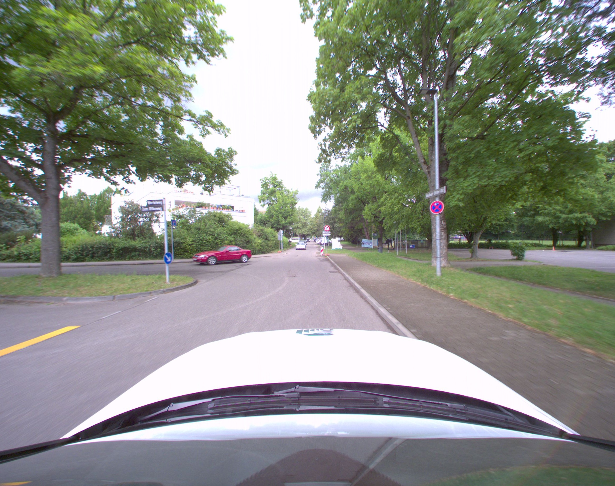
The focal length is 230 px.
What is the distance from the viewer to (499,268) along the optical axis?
14089 millimetres

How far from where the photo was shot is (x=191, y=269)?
13.2 metres

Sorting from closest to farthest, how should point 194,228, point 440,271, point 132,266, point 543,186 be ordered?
1. point 440,271
2. point 543,186
3. point 132,266
4. point 194,228

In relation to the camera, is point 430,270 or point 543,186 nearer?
point 430,270

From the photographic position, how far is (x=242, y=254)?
16.7 metres

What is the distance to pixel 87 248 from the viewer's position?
1575 centimetres

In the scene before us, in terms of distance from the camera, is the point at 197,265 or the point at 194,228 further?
the point at 194,228

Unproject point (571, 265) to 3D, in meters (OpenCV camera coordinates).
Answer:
(17.68, 1.58, 15.64)

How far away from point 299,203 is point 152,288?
46.8 meters

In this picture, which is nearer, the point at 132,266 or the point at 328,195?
the point at 132,266

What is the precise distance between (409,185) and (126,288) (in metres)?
13.3

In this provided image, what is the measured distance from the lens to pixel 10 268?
43.2 ft

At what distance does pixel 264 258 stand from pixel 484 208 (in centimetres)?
1687

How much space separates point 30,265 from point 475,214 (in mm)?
28794

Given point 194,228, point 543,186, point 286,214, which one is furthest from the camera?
point 286,214

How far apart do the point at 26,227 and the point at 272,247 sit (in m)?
21.3

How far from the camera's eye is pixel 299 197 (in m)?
51.8

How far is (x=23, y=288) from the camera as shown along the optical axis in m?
6.96

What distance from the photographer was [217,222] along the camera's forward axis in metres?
21.8

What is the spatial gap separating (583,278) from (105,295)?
18558 mm

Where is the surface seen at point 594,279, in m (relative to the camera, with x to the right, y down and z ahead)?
(12.38, 1.65, 10.06)

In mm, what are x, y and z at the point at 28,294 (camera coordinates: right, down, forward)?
(-7894, 1458, 6408)

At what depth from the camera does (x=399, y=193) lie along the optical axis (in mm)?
24378
